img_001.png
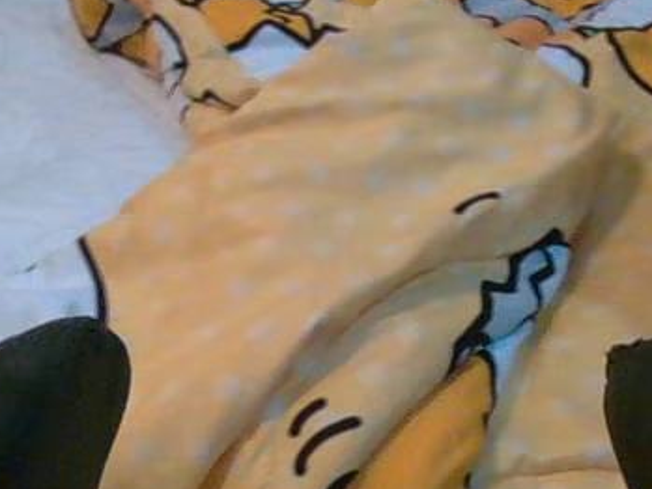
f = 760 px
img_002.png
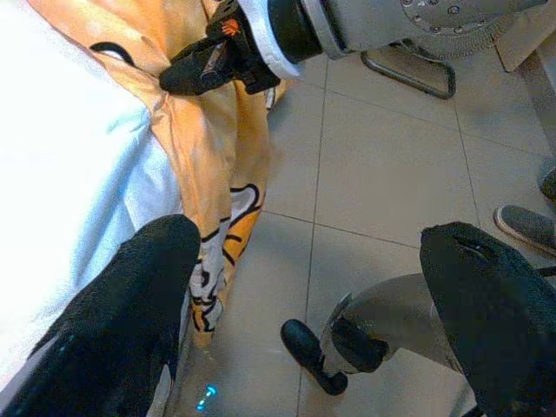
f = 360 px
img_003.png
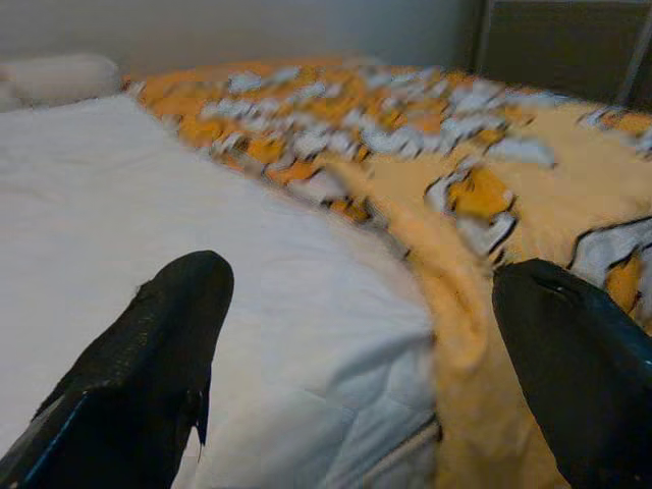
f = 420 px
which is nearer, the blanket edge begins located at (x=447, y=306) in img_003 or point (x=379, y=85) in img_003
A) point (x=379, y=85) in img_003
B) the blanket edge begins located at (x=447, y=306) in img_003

B)

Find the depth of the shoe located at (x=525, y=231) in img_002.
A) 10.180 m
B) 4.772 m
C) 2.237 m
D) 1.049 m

D)

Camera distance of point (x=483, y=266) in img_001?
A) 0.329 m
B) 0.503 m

A)

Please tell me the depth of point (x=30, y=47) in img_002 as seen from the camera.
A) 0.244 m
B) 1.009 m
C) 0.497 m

A)

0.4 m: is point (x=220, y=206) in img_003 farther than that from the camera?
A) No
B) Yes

B)

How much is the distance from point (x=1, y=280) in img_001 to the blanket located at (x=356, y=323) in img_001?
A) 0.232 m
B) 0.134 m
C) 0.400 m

A)

